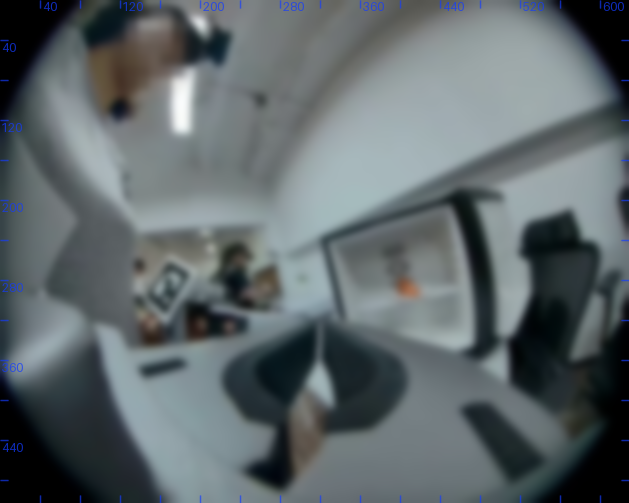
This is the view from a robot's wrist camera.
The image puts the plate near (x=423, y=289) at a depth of 42.7 centimeters.
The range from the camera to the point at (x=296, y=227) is 213.5 centimeters.
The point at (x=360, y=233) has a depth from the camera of 42.3 centimeters.
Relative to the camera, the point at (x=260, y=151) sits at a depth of 210.2 centimeters.
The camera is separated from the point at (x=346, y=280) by 49.9 centimeters.
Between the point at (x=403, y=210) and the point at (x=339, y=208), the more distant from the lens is the point at (x=339, y=208).
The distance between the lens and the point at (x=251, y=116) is 154.5 centimeters.
